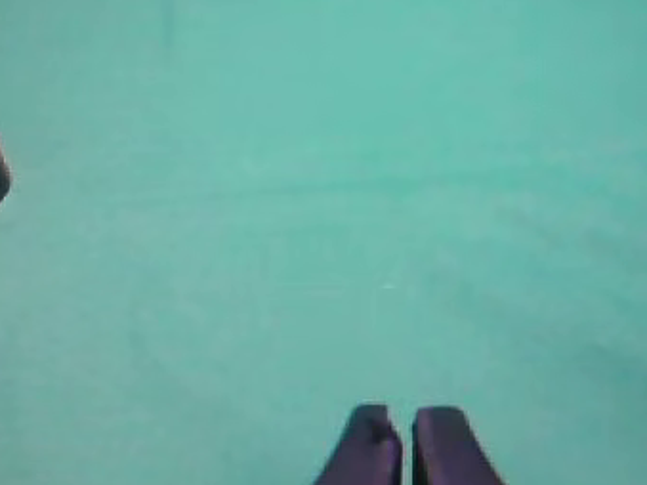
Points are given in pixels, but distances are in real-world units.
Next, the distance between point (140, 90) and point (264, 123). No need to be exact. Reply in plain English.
Point (264, 123) lies at a distance from point (140, 90) of about 8cm.
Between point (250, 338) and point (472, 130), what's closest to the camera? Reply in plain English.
In the comparison between point (250, 338) and point (472, 130), the closer to the camera is point (250, 338).
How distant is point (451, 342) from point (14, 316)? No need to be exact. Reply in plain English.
The segment joining point (14, 316) and point (451, 342) has a length of 16cm.
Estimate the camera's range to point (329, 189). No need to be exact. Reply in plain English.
The camera sees point (329, 189) at a depth of 39cm.
